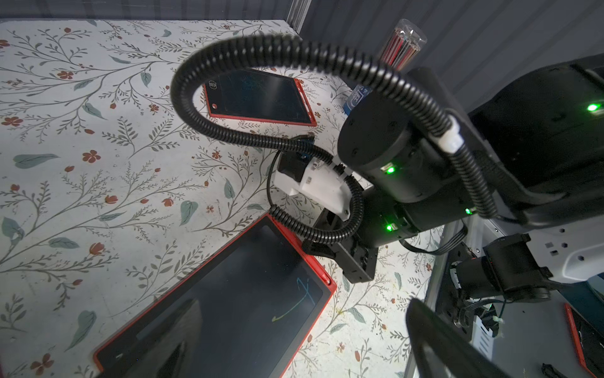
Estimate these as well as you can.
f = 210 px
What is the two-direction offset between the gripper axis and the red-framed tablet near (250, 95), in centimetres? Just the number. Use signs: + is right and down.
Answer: (-10.2, -5.1)
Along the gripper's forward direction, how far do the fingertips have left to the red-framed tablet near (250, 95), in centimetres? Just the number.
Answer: 39.3
